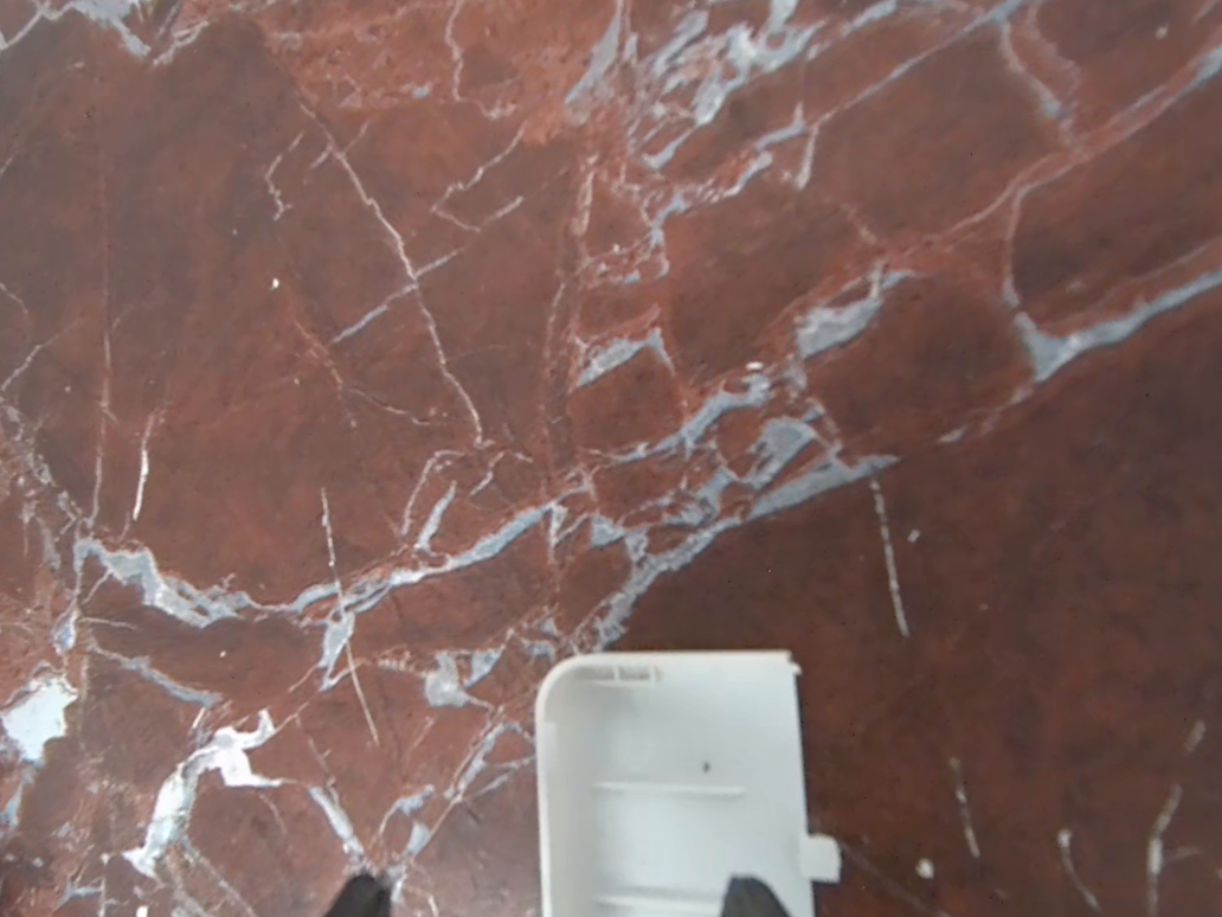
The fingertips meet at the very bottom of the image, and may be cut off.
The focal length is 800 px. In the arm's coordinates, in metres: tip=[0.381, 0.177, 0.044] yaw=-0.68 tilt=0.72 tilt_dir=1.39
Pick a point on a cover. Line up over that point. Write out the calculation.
Cover: at (666, 787)
Going straight down, the gripper lands at: (602, 848)
Gap right in the image ≈ 0.009 m
Gap up in the image ≈ 0.009 m
Image right, in the arm's axes = (cos(yaw), sin(yaw)) = (cos(-0.68), sin(-0.68)) = (0.778, -0.629)
Image up, in the arm's axes = (-sin(yaw), cos(yaw)) = (0.629, 0.778)
Move = gap right * image right + gap up * image up = 0.009 * (0.778, -0.629) + 0.009 * (0.629, 0.778) = (0.013, 0.001) m
Target = tip + move = (0.381, 0.177) + (0.013, 0.001) = (0.394, 0.178) m
Length of the move = sqrt(0.013^2 + 0.001^2) = 0.013 m
Lined up to begin with (within 0.02 m)? 0.013 < 0.02, so yes
